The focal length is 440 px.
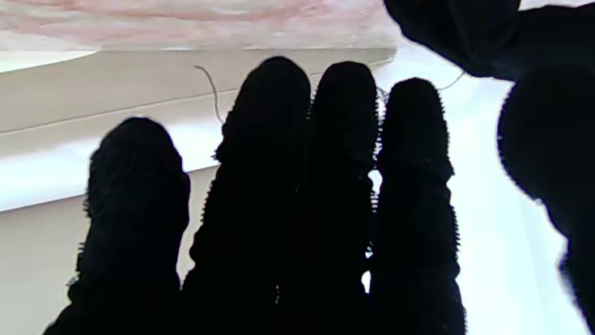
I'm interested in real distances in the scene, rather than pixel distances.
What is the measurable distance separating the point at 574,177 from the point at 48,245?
0.495m

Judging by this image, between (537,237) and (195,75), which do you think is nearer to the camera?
(195,75)

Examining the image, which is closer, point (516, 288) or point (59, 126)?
point (59, 126)

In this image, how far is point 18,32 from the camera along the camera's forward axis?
0.362m

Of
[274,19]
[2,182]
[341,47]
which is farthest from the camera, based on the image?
[341,47]

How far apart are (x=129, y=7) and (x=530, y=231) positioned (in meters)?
0.588

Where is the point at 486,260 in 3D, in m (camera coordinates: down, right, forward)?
(0.125, 0.257, 0.608)

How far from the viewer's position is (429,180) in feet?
0.373

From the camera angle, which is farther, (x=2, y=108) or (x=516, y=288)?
(x=516, y=288)

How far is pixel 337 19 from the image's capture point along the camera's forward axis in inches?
15.44

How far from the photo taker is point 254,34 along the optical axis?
43.1cm

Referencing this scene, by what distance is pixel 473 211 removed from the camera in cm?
60.7

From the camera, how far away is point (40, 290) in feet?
1.486

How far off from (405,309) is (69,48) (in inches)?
17.29

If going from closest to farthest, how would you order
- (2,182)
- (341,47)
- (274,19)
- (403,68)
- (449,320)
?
(449,320), (274,19), (2,182), (341,47), (403,68)

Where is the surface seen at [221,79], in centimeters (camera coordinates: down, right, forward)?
(-9.9, -8.5, 49.2)

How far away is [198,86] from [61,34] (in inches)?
5.70

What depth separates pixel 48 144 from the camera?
1.431 feet

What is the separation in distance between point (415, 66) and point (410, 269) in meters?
0.534

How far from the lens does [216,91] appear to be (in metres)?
0.488

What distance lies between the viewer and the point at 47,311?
0.454 m

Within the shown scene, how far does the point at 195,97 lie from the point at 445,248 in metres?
0.410

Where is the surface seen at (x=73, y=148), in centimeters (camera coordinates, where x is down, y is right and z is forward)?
(-2.0, -22.2, 44.1)
